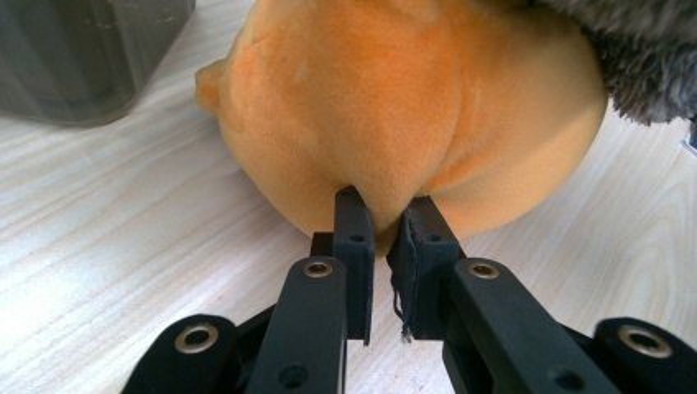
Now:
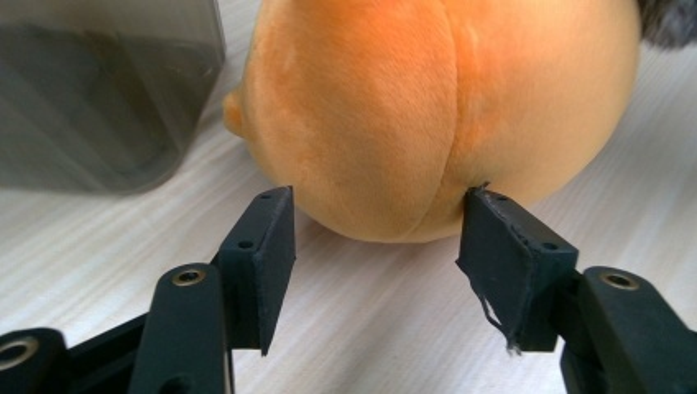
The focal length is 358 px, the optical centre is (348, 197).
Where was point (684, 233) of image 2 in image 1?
[581, 240]
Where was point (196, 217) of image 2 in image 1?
[146, 162]
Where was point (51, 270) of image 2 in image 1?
out of view
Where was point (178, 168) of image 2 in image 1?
[130, 109]
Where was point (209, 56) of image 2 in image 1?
[176, 4]
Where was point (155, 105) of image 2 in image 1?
[120, 35]
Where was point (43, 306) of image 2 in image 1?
out of view
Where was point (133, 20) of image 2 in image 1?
out of view
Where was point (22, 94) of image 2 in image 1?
out of view
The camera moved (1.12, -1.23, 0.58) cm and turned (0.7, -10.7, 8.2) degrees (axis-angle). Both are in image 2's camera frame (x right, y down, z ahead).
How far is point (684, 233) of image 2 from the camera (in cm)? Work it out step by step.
Same point in image 1: (581, 240)
Lens distortion: small
Corrected for the turn = (581, 240) rotated by (-0.7, 10.7, -8.2) degrees = (696, 207)
Disparity in y = 207 - 233 = -26 px
Pixels from centre = 207 - 197 = 10 px
Depth = (focal length * move down - pixels from centre * move ahead) / disparity = (358 * (-1.23) - 10 * 0.58) / (-26) = (-440.34 - 5.8) / (-26) = -446.14 / (-26) = 17.2 cm
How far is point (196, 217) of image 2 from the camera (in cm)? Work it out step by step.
Same point in image 1: (146, 162)
Lens distortion: small
Corrected for the turn = (146, 162) rotated by (-0.7, 10.7, -8.2) degrees = (224, 191)
Disparity in x = 224 - 196 = 28 px
Pixels from centre = 224 - 348 = -124 px
Depth = (focal length * move right - pixels from centre * move ahead) / disparity = (358 * 1.12 - (-124) * 0.58) / 28 = (400.96 - (-71.92)) / 28 = 472.88 / 28 = 16.9 cm
